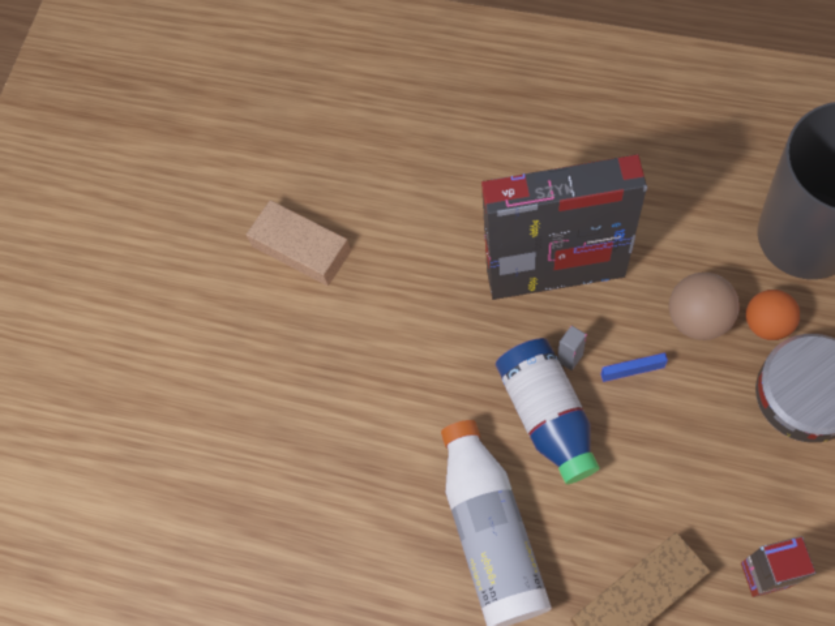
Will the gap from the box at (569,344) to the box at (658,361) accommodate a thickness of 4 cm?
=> no
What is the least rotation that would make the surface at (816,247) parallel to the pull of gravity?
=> 3°
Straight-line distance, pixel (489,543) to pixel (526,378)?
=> 14 cm
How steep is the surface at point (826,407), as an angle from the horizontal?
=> 0°
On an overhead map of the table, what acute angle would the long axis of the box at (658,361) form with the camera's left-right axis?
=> 12°
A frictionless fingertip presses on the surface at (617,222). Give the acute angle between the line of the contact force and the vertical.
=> 90°
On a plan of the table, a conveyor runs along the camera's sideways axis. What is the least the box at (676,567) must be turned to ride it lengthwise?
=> 37°
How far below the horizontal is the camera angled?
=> 68°
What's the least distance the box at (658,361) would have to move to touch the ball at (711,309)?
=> 2 cm
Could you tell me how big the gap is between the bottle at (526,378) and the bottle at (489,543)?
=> 3 cm
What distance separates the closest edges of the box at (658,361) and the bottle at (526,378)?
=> 3 cm
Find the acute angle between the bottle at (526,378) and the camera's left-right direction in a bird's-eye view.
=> 67°
